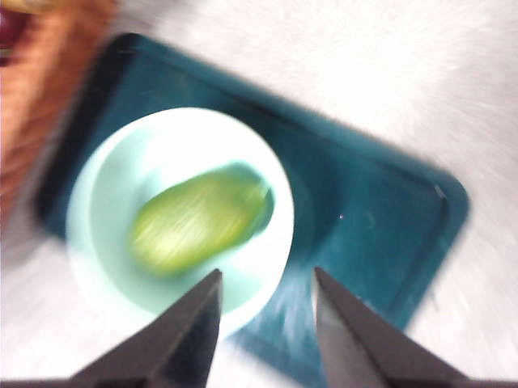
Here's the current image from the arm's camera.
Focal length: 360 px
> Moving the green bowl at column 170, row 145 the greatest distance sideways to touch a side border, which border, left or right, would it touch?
Right
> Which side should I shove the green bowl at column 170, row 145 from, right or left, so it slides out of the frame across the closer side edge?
Right
